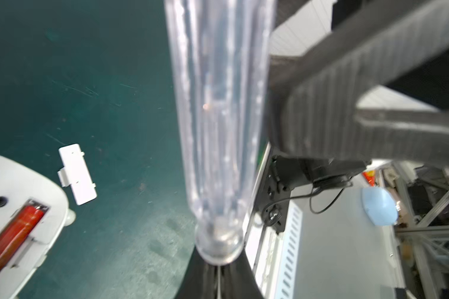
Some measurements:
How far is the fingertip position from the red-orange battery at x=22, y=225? 0.147 m
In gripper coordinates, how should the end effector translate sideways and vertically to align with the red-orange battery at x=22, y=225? 0.139 m to the left; 0.033 m down
